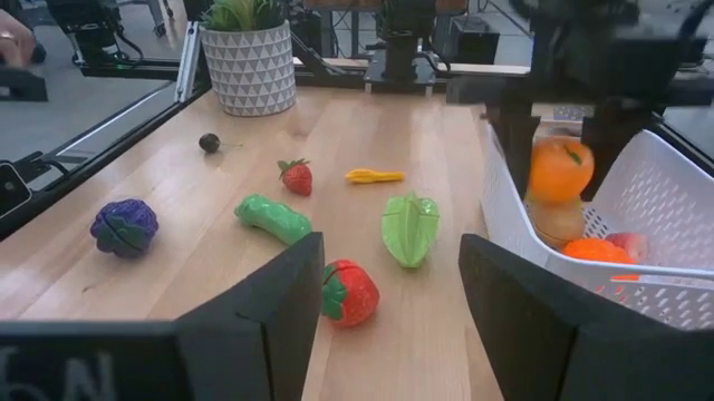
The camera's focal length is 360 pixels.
What translation, sideways and vertical only, points the jaws at the large strawberry at (350, 293)?
You'd go 1.4 cm to the left and 9.0 cm down.

Project the fingertip-to-large strawberry at (350, 293) vector onto the approach axis: how long is it?
Around 11.1 cm forward.

What's the horizontal offset of the tiny dark fruit at (209, 143) from the tool tip in this view?
Roughly 19.9 cm to the left for the tiny dark fruit at (209, 143).

